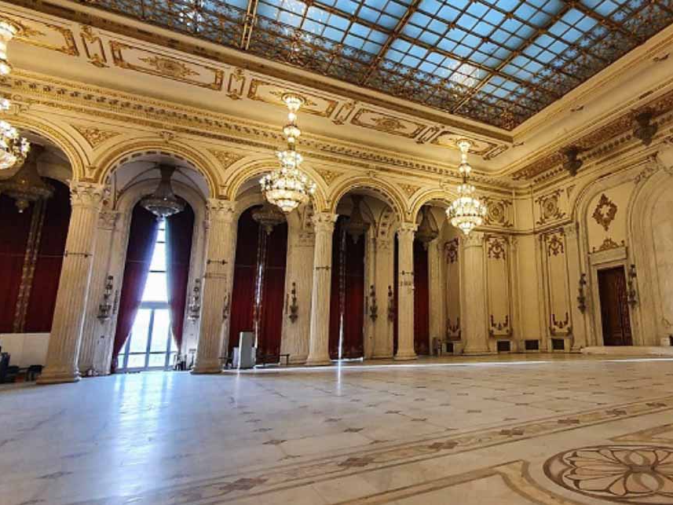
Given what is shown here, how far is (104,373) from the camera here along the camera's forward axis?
894 cm

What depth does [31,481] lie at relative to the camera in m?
1.72

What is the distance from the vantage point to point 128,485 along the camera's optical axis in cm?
164

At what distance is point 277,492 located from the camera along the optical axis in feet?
4.88

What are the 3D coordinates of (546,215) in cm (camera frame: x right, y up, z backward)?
(649, 114, -1155)

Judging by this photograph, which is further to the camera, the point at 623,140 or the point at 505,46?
the point at 623,140

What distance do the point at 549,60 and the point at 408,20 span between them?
10.7ft

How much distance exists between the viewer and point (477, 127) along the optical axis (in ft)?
32.5

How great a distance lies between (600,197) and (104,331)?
13.2 metres

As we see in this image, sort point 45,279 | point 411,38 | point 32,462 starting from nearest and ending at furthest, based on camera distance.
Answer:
1. point 32,462
2. point 411,38
3. point 45,279

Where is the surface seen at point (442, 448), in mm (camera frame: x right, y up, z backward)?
(553, -1023, -1952)

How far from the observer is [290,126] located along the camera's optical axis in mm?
7636

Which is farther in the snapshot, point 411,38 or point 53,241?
point 53,241

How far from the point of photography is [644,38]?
6.99 meters

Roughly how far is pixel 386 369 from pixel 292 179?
410 cm

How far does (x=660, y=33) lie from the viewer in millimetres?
6829

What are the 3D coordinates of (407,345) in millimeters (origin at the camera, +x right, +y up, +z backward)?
(1844, -2433, -9760)

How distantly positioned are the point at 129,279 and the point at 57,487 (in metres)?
9.40

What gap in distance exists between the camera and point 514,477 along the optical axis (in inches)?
60.2

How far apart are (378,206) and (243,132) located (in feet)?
16.5

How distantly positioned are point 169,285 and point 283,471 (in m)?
9.65

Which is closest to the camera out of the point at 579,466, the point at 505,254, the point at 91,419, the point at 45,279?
the point at 579,466
